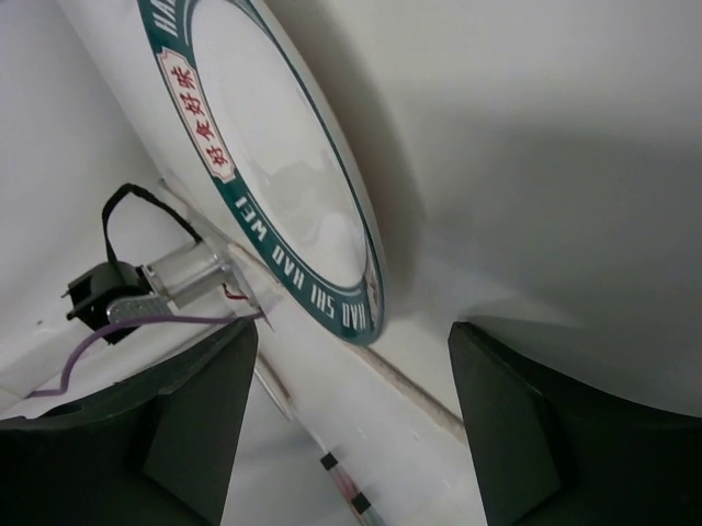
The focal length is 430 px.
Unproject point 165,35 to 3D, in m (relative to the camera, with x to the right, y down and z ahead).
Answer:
(-0.090, -0.108, 0.198)

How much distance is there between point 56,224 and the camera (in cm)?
74.0

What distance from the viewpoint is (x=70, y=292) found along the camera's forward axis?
47.6 centimetres

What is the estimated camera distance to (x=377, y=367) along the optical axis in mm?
243

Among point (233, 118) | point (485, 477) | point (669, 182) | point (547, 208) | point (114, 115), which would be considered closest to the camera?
point (669, 182)

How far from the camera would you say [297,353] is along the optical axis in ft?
1.512

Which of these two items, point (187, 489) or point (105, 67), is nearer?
point (187, 489)

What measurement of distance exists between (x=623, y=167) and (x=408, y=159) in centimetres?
5.6

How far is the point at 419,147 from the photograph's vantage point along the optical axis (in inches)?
4.24

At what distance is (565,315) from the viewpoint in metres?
0.098

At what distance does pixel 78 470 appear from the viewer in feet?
0.179

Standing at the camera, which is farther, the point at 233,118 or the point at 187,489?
the point at 233,118

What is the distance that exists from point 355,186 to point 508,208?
4.4 centimetres

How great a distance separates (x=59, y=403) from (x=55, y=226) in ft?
1.009

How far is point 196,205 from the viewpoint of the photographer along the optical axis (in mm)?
520

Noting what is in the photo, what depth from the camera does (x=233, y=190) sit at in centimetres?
26.2

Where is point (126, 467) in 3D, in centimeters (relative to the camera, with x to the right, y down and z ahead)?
(-3.6, 3.1, 6.6)

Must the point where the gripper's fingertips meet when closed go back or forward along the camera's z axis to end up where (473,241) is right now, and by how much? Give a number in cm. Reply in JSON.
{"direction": "back", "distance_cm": 3.8}

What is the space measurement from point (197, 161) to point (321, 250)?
0.205 m

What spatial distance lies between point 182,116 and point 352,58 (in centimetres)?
17.0

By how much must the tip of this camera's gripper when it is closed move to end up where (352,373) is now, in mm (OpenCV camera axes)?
(-2, 51, 148)

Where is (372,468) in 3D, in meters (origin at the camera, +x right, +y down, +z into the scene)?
(0.015, 0.221, 0.473)

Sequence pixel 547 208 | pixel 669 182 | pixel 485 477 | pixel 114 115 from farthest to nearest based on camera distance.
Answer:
pixel 114 115
pixel 485 477
pixel 547 208
pixel 669 182

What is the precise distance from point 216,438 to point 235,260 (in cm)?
36.5

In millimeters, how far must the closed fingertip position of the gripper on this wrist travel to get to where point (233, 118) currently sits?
123

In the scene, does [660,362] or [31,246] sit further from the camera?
[31,246]

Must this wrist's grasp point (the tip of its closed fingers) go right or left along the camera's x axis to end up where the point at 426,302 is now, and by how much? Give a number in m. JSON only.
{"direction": "right", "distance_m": 0.026}
